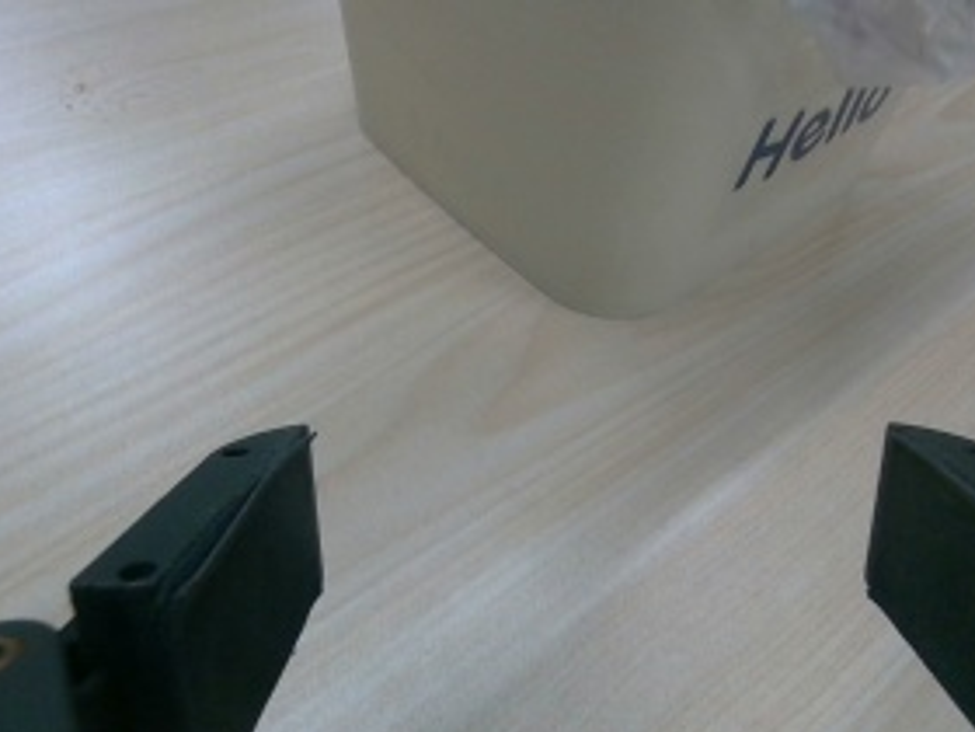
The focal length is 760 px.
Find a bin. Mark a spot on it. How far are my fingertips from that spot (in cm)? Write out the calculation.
Where the fingertips would meet: pixel (604, 469), depth ≈ 11.4 cm
Bin: pixel (586, 158), depth ≈ 18.0 cm
Ahead = object depth - fingertip depth = 18.0 - 11.4 = 6.6 cm
Right of the fingertips ≈ 0.2 cm
Down from the fingertips ≈ -7.0 cm
Total distance = √(ahead² + right² + down²) = √(6.6² + 0.2² + (-7.0)²) = 9.6 cm
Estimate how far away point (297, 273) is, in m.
0.219
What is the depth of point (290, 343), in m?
0.204
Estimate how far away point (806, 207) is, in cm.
24.3
